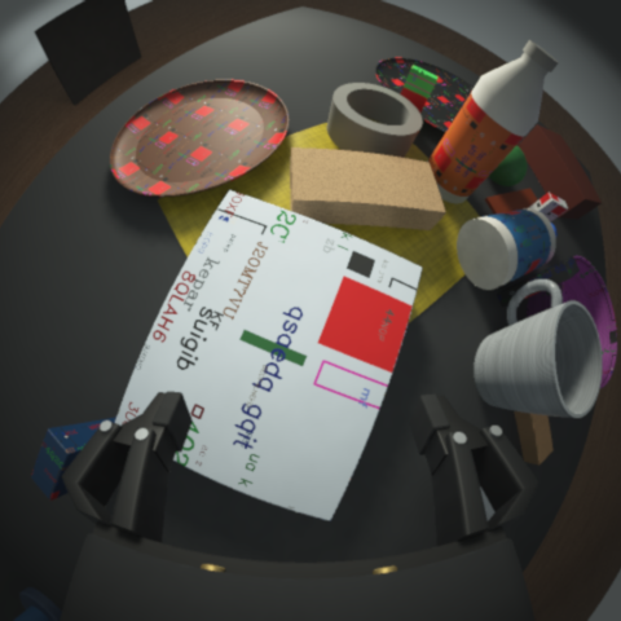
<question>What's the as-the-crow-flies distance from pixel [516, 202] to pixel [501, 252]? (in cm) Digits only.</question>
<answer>19</answer>
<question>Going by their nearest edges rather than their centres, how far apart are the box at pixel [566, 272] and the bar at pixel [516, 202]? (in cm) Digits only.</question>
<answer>10</answer>
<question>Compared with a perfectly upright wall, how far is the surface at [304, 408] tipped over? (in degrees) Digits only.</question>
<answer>90</answer>
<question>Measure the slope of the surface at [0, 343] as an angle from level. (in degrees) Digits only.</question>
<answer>0</answer>
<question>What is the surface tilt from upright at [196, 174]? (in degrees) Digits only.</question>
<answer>89</answer>
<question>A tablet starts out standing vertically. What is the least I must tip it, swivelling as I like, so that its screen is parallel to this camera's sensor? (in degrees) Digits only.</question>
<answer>75</answer>
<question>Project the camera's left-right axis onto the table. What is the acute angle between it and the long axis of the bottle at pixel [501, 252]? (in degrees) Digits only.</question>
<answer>20</answer>
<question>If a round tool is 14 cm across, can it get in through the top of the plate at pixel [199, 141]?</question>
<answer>yes</answer>
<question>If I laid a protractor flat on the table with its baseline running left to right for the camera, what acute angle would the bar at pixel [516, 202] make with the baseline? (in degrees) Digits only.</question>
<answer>23</answer>
